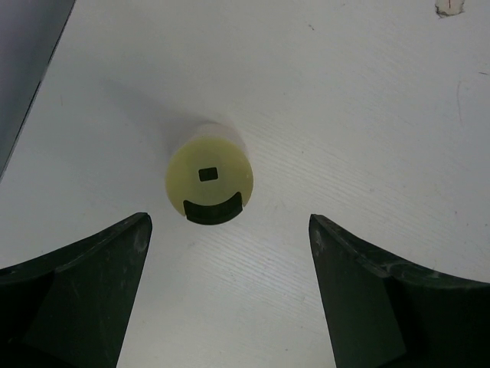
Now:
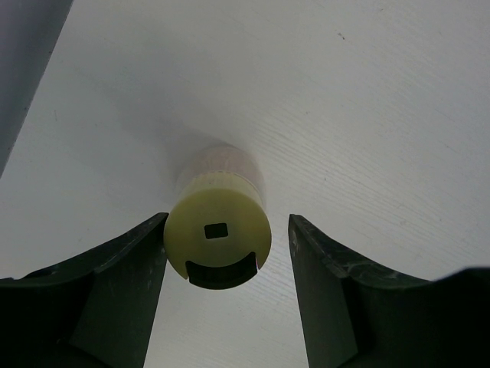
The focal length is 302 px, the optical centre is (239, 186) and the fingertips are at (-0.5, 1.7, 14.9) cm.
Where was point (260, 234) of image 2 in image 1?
[244, 177]
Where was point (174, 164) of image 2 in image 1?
[168, 141]
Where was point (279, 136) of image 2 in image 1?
[261, 114]
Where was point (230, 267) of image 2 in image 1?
[220, 206]
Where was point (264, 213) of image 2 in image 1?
[247, 160]
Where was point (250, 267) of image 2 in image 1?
[237, 206]
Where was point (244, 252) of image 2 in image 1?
[232, 192]
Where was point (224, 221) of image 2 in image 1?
[215, 166]
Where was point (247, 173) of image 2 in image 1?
[235, 139]
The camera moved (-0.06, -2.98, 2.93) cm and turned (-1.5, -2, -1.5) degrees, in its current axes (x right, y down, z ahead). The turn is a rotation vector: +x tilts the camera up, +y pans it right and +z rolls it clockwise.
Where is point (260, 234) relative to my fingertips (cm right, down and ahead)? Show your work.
Same point in image 1: (244, 177)
Lens distortion: small
Without the rotation = (244, 177) rotated by (1.5, 2, 1.5) degrees = (255, 169)
Shift in y = 169 - 234 = -65 px
Pixels from centre = 169 - 186 = -17 px
Depth = (focal length * move down - pixels from centre * move ahead) / shift = (302 * (-2.98) - (-17) * 2.93) / (-65) = (-899.96 - (-49.81)) / (-65) = -850.15 / (-65) = 13.1 cm
Right of the camera = (x - centre x) * depth / focal length = (260 - 239) * 13.1 / 302 = 0.9 cm
Down from the camera = (y - centre y) * depth / focal length = (234 - 186) * 13.1 / 302 = 2.1 cm
From the fingertips = (right, down, depth) - fingertips = (0.9, 2.1, 13.1) - (-0.5, 1.7, 14.9) = (1.4, 0.4, -1.8) cm
If I closed now, would that point be between the fingertips? maybe
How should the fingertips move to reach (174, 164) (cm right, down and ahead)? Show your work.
Same point in image 1: (168, 141)
Lens distortion: small
Without the rotation = (168, 141) rotated by (1.5, 2, 1.5) degrees = (180, 132)
Shift in y = 132 - 164 = -32 px
Pixels from centre = 132 - 186 = -54 px
Depth = (focal length * move down - pixels from centre * move ahead) / shift = (302 * (-2.98) - (-54) * 2.93) / (-32) = (-899.96 - (-158.22)) / (-32) = -741.74 / (-32) = 23.2 cm
Right of the camera = (x - centre x) * depth / focal length = (174 - 239) * 23.2 / 302 = -5.0 cm
Down from the camera = (y - centre y) * depth / focal length = (164 - 186) * 23.2 / 302 = -1.7 cm
From the fingertips = (right, down, depth) - fingertips = (-5.0, -1.7, 23.2) - (-0.5, 1.7, 14.9) = (-4.5, -3.4, 8.3) cm
If I closed now, would that point be between the fingertips? no
